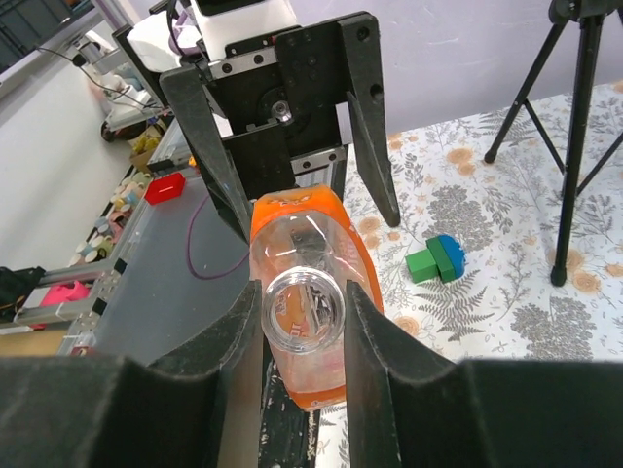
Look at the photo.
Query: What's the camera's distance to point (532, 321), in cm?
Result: 48.2 cm
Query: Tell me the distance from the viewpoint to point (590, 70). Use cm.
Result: 38.9 cm
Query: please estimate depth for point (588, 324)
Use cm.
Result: 45.6 cm
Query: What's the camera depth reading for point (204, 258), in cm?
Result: 80.7 cm
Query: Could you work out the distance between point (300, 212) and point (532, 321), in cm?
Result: 43.5 cm
